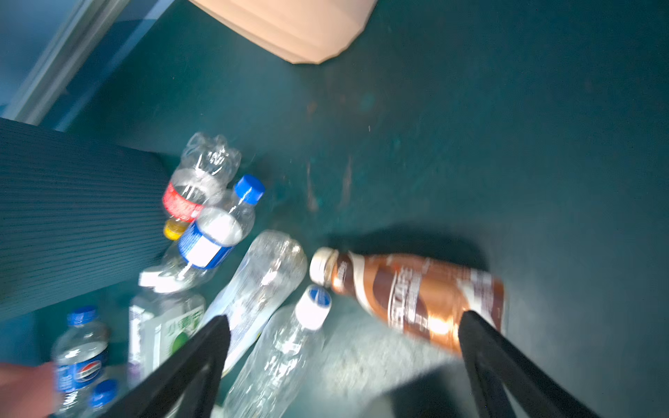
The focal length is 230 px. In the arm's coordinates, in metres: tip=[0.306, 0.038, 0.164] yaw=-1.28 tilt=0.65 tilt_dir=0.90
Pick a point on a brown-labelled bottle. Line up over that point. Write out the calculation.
Brown-labelled bottle: at (416, 293)
Where the gripper would land: (388, 260)
Error right in the image: about 0.024 m
Error up in the image: about -0.017 m
Image right, in the arm's axes = (cos(yaw), sin(yaw)) = (cos(-1.28), sin(-1.28)) = (0.287, -0.958)
Image up, in the arm's axes = (-sin(yaw), cos(yaw)) = (0.958, 0.287)
Move = error right * image right + error up * image up = 0.024 * (0.287, -0.958) + (-0.017) * (0.958, 0.287) = (-0.009, -0.028) m
Target = tip + move = (0.306, 0.038) + (-0.009, -0.028) = (0.297, 0.010) m
Distance to move = sqrt((-0.009)^2 + (-0.028)^2) = 0.029 m
Lined up to begin with (within 0.02 m)? 0.029 >= 0.02, so no
